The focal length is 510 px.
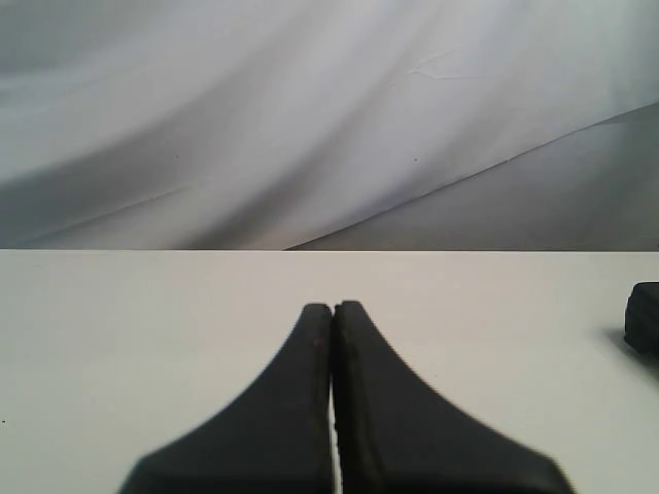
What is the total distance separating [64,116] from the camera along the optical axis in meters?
0.892

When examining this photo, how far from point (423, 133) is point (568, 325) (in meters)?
0.474

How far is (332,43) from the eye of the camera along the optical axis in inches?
34.19

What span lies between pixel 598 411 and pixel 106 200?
33.24 inches

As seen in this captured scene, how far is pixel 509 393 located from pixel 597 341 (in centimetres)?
13.7

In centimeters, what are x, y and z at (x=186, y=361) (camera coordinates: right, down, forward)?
(-13.3, 13.0, 48.2)

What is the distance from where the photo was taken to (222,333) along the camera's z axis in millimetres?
525

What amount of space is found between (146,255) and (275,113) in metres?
0.347

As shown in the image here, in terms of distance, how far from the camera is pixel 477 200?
0.974 metres

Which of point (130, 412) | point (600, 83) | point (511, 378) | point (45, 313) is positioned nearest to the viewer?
point (130, 412)

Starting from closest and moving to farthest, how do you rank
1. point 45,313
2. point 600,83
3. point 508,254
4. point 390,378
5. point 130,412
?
point 390,378 < point 130,412 < point 45,313 < point 508,254 < point 600,83

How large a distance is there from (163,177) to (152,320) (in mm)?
442

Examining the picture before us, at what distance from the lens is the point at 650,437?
15.57 inches

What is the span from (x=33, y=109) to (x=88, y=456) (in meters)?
0.716

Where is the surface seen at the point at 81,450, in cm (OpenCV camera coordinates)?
(-18.5, 17.0, 38.5)

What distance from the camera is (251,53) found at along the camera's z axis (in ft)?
2.844

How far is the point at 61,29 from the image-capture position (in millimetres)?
863

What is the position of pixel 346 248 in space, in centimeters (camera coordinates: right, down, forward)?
(3.7, 4.8, 100.3)

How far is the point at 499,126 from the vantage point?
92.1 cm

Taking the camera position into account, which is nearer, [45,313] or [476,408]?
[476,408]

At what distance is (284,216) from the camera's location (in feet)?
3.174

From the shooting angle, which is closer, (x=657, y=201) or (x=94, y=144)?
(x=94, y=144)

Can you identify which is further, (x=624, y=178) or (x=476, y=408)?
(x=624, y=178)
